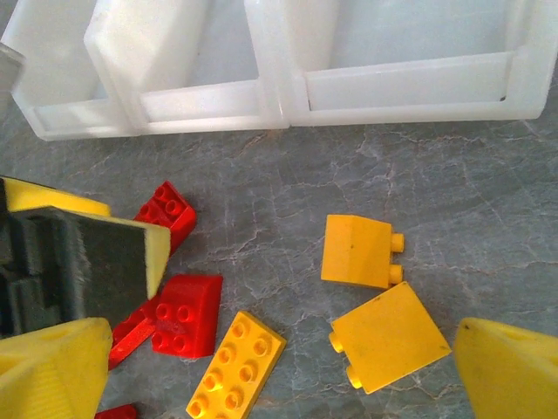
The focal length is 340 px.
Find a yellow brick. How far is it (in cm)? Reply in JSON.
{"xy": [359, 243], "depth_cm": 16.1}
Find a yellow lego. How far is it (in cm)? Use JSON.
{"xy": [250, 348], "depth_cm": 18.5}
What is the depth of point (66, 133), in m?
0.278
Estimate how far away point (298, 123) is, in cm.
19.3
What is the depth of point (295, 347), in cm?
18.6
